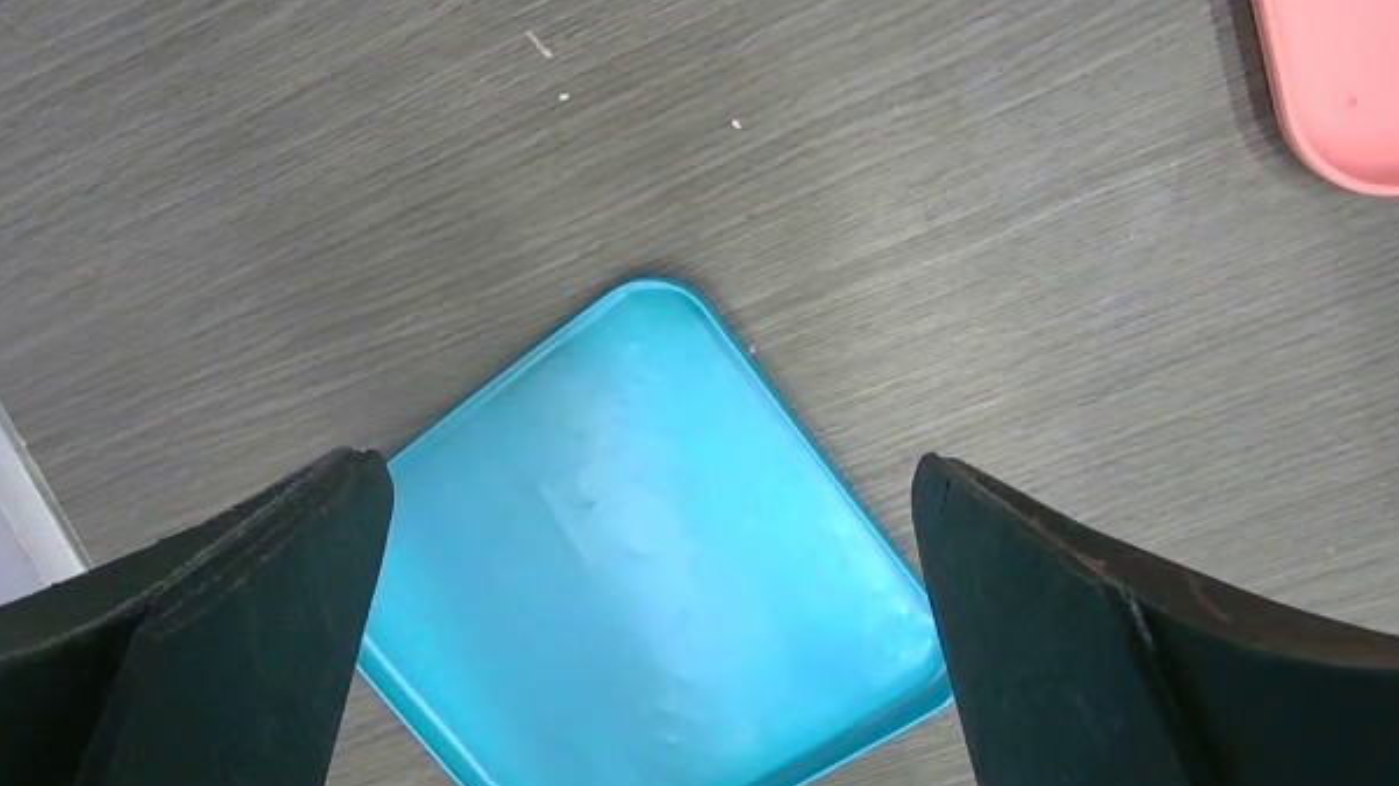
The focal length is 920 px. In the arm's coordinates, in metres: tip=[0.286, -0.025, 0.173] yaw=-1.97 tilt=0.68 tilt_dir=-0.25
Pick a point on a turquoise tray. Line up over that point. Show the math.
Turquoise tray: pixel (644, 621)
Spot straight below the gripper: (708, 319)
Offset right in the image ≈ -0.022 m
Offset up in the image ≈ -0.111 m
Image right, in the arm's axes = (cos(yaw), sin(yaw)) = (cos(-1.97), sin(-1.97)) = (-0.389, -0.921)
Image up, in the arm's axes = (-sin(yaw), cos(yaw)) = (0.921, -0.389)
Move = offset right × image right + offset up × image up = -0.022 × (-0.389, -0.921) + (-0.111) × (0.921, -0.389) = (-0.094, 0.063) m
Goal = tip + move = (0.286, -0.025) + (-0.094, 0.063) = (0.192, 0.038) m
Distance to move = √((-0.094)² + 0.063²) = 0.113 m
Lined up to begin with (within 0.02 m)? 0.113 ≥ 0.02, so no
